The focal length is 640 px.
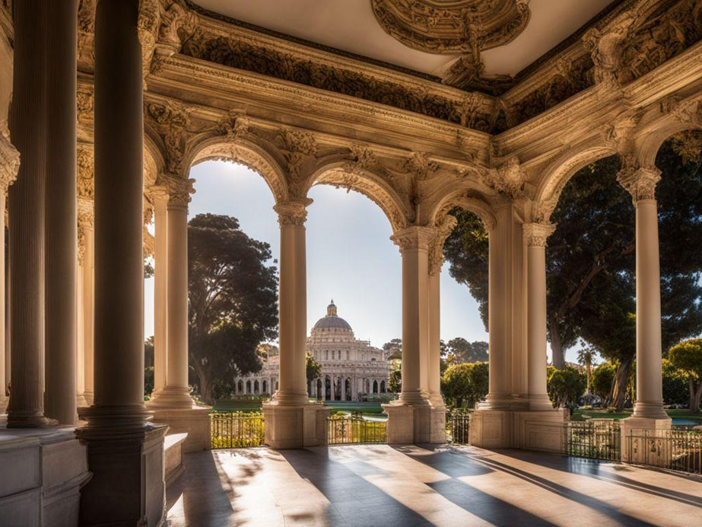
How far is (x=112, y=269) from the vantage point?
32.9ft

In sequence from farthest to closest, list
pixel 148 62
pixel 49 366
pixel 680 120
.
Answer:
1. pixel 680 120
2. pixel 148 62
3. pixel 49 366

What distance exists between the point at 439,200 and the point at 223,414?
12.9 metres

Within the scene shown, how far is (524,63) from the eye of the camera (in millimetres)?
24371

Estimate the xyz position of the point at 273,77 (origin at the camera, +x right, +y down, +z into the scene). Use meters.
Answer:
(-2.70, -6.47, 22.31)

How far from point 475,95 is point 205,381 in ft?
126

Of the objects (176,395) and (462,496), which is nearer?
(462,496)

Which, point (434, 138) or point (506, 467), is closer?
point (506, 467)

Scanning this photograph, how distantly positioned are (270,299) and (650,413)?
137 ft

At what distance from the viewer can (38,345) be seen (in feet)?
32.1

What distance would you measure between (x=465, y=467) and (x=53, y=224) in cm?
1332

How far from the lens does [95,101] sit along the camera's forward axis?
1061 centimetres

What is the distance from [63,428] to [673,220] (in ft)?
125

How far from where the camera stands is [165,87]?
21036 mm

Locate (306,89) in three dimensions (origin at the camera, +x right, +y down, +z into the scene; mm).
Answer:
(-1570, -6181, 22794)

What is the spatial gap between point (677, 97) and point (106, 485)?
19105mm

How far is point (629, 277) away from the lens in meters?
44.7

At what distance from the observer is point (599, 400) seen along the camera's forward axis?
239ft

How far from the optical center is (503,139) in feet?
85.8

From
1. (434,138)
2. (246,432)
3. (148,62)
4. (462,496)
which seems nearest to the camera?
(462,496)

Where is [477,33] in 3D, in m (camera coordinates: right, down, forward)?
(4.38, -7.99, 22.26)

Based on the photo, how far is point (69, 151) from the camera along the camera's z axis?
10.4m

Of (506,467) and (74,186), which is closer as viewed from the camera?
(74,186)
